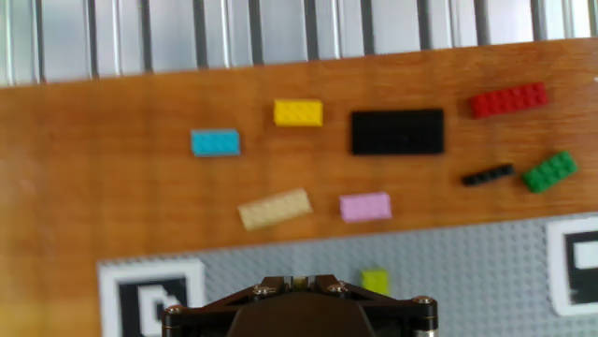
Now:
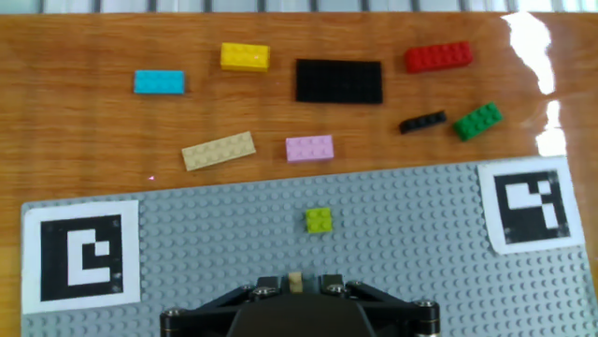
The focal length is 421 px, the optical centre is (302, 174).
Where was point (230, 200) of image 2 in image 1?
[286, 259]
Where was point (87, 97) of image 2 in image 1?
[148, 158]
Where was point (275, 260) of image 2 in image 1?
hidden
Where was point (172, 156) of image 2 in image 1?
[230, 215]
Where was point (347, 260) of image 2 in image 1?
hidden
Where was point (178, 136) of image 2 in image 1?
[236, 193]
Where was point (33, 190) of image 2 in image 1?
[106, 250]
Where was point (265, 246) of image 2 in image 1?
hidden
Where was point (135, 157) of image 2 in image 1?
[196, 217]
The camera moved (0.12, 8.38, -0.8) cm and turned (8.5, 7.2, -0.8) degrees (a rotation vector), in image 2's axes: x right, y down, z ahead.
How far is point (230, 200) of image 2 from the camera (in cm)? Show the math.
Same point in image 1: (286, 259)
Lens distortion: small
Without the rotation = (286, 259) rotated by (-8.5, -7.2, 0.8) degrees = (229, 328)
Shift in y = 328 - 200 = 128 px
Pixels from centre = 328 - 174 = 154 px
Depth = (focal length * move down - pixels from centre * move ahead) / shift = (421 * 8.38 - 154 * (-0.8)) / 128 = (3527.98 - (-123.2)) / 128 = 3651.18 / 128 = 28.5 cm
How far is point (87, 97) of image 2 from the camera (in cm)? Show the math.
Same point in image 1: (148, 158)
Lens distortion: small
Without the rotation = (148, 158) rotated by (-8.5, -7.2, 0.8) degrees = (84, 219)
Shift in y = 219 - 97 = 122 px
Pixels from centre = 219 - 174 = 45 px
Depth = (focal length * move down - pixels from centre * move ahead) / shift = (421 * 8.38 - 45 * (-0.8)) / 122 = (3527.98 - (-36)) / 122 = 3563.98 / 122 = 29.2 cm
